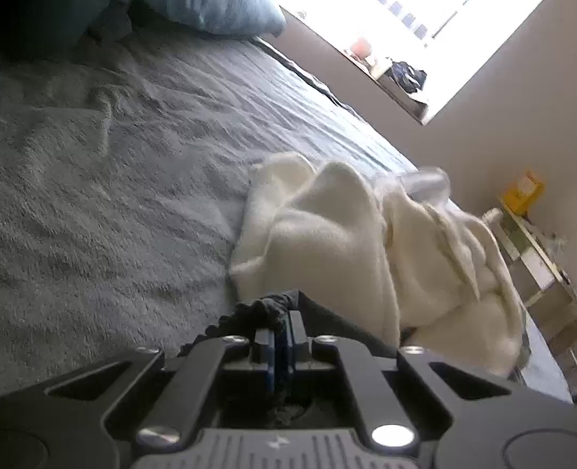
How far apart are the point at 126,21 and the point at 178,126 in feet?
0.693

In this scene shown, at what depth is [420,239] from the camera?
453mm

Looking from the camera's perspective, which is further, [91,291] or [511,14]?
[511,14]

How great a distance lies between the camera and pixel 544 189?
6.836ft

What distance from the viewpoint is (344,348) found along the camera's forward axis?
0.315 feet

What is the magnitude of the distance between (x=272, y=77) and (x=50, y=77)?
2.317ft

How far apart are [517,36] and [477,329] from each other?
211.5 centimetres

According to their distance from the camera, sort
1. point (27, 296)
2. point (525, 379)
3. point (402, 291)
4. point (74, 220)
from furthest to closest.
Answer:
point (525, 379) → point (402, 291) → point (74, 220) → point (27, 296)

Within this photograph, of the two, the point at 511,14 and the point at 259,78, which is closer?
the point at 259,78

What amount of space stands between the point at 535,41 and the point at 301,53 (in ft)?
4.571

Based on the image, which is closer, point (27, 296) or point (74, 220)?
point (27, 296)

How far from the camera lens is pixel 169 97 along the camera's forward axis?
0.488 m

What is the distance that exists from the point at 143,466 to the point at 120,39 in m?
0.607

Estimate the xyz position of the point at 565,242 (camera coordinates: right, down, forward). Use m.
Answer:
(1.578, 0.051, 1.862)

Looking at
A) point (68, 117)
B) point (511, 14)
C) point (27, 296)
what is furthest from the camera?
point (511, 14)

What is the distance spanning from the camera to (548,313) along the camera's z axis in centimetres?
180.6

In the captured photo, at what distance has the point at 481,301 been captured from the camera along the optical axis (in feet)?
1.562

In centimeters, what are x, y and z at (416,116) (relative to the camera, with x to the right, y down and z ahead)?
(76.8, -69.9, 221.5)

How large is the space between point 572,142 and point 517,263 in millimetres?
976

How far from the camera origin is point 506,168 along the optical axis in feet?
7.277

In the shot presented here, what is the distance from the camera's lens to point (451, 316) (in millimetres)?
449

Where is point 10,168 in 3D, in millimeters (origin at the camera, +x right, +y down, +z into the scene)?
(-204, -48, 237)

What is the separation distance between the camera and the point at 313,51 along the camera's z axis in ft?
6.524
